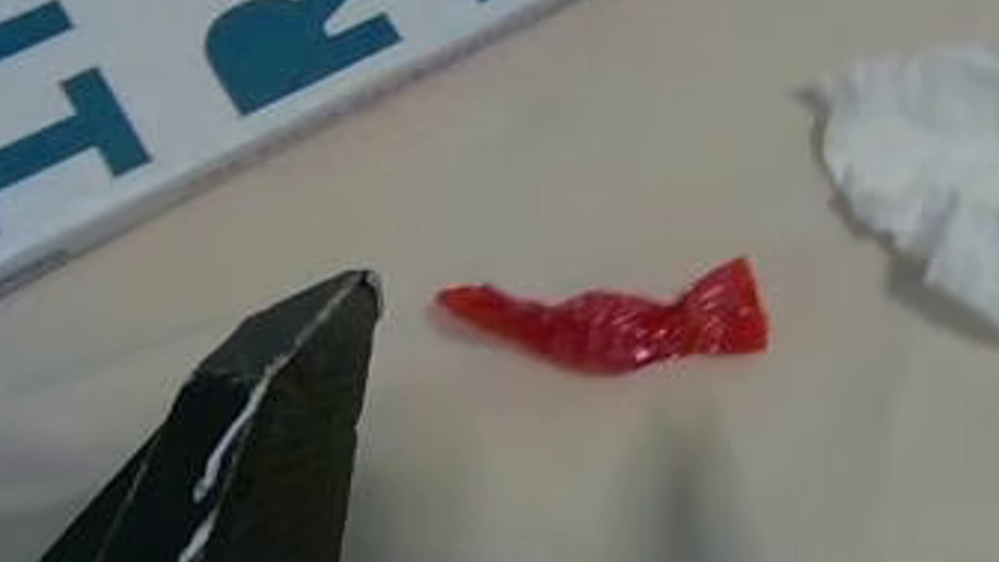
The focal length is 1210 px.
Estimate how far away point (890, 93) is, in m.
0.277
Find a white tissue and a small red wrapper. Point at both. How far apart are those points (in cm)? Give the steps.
White tissue: pixel (970, 153), depth: about 27.1 cm
Small red wrapper: pixel (608, 331), depth: about 24.0 cm
Offset across the image: about 8.7 cm
Depth offset = 27.1 - 24.0 = 3.1 cm
Distance = sqrt(offset across the image^2 + depth offset^2) = sqrt(8.7^2 + 3.1^2) = 9.2 cm
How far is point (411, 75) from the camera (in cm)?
26.5
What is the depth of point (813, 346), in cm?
24.6
